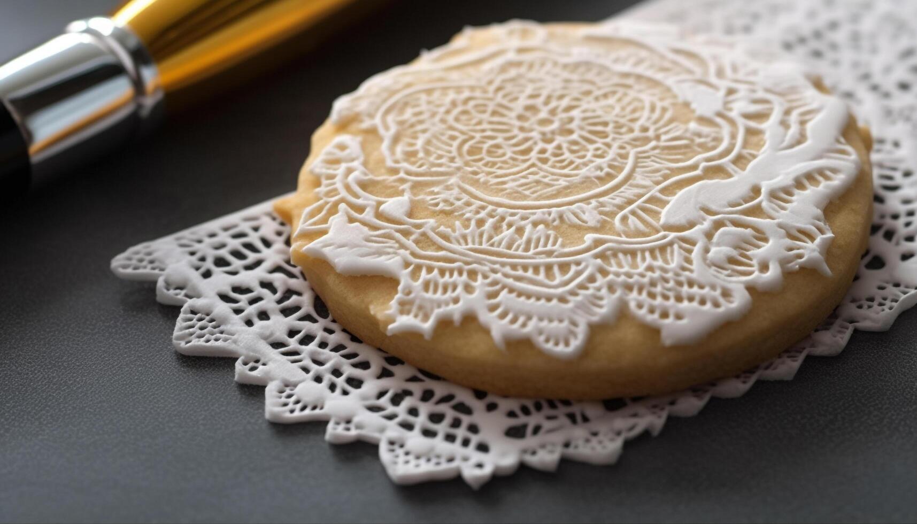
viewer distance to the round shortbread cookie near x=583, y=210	17.3 cm
